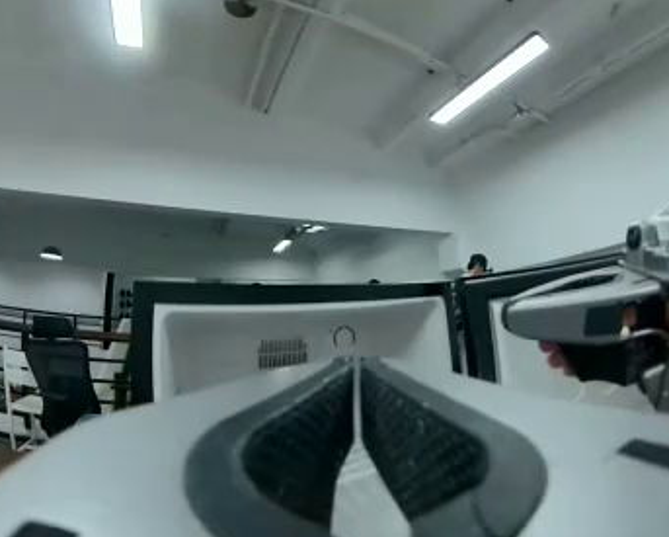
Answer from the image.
Looking at this photo, would you say point column 525, row 207 is nearer to the camera than point column 196, row 116? Answer yes or no.
no
Looking at this photo, would you say point column 500, row 157 is nearer to the camera than point column 394, row 264? Answer yes or no.
yes
Looking at this photo, would you say point column 205, row 165 is nearer to the camera than point column 287, row 311? Answer yes or no.
no
